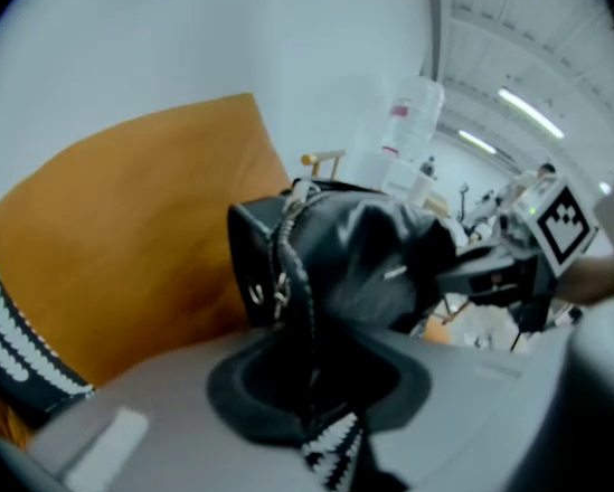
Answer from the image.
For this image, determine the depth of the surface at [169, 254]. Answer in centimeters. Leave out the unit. 16.9
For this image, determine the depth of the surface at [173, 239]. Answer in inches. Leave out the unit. 6.8
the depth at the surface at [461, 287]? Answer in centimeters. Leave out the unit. 13.6
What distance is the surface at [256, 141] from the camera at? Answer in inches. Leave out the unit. 10.8
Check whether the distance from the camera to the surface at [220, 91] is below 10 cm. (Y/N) N
